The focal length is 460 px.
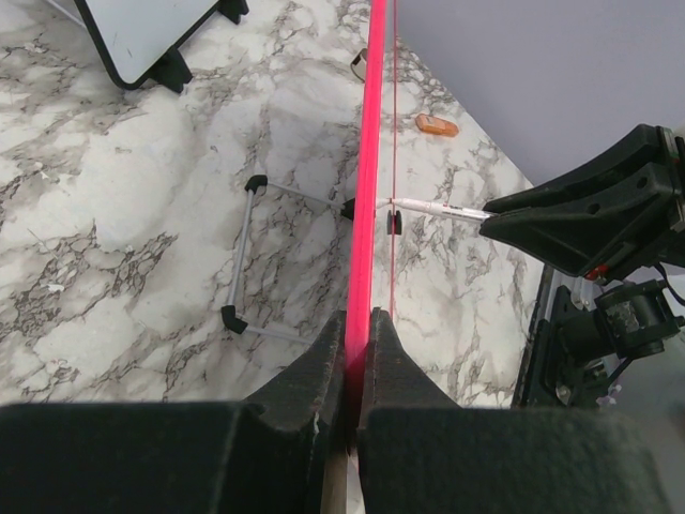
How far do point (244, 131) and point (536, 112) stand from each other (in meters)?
0.52

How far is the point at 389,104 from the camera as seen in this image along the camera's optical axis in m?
0.64

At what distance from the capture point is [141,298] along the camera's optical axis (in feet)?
1.14

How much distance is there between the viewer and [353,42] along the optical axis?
0.66m

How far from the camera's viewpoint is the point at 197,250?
1.268 feet

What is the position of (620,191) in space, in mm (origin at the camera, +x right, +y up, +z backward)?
(173, 41, -273)

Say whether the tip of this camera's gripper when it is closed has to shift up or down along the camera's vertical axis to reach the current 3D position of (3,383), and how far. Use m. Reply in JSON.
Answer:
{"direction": "down", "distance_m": 0.053}

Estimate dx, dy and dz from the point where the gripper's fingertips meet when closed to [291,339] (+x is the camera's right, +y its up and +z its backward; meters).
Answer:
(-0.047, -0.048, -0.241)

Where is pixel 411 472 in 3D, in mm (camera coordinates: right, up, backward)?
(5, -15, -31)

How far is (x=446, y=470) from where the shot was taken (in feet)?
0.10

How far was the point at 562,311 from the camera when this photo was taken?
2.111 ft

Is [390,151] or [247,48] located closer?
[247,48]

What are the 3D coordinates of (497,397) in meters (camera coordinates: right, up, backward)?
(0.174, -0.158, -0.504)

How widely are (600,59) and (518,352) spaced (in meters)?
0.46

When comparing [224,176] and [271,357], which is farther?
[224,176]

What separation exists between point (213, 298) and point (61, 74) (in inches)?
8.55

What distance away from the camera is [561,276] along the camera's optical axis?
0.69m

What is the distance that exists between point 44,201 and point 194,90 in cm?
18.3

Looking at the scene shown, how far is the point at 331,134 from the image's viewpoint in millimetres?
545

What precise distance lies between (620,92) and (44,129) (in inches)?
29.10

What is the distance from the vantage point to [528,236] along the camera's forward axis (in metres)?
0.33

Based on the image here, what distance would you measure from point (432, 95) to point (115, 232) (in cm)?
53.8

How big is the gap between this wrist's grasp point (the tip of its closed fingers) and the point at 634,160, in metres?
0.23

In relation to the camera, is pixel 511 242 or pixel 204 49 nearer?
pixel 511 242

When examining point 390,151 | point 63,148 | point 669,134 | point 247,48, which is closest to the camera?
point 669,134

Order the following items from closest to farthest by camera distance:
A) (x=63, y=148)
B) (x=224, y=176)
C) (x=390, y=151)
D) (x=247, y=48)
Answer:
(x=63, y=148) < (x=224, y=176) < (x=247, y=48) < (x=390, y=151)

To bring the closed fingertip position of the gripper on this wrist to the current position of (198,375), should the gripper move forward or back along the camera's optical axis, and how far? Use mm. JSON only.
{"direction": "forward", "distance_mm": 193}
